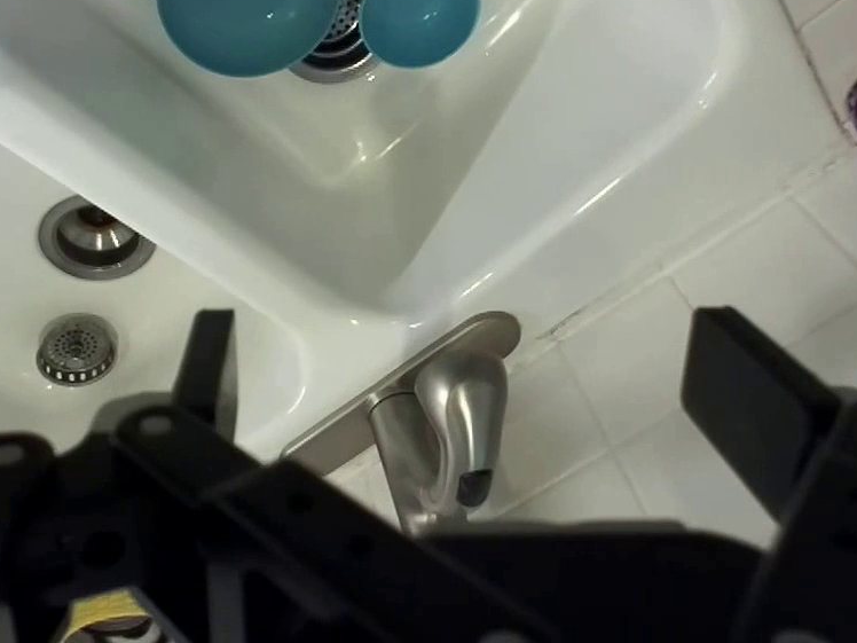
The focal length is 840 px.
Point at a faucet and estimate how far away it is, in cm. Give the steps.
Pixel: (438, 412)
Edges: (427, 362), (471, 509)
Size in the image = sqrt((471 - 427)**2 + (509 - 362)**2) = 153 px
Physical size ~ 9.0 cm
Distance = focal length * physical size / size in the image = 840 * 9.0 / 153 = 49.4 cm
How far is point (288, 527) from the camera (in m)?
0.087
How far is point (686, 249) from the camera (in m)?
0.695
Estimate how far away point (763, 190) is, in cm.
67.0
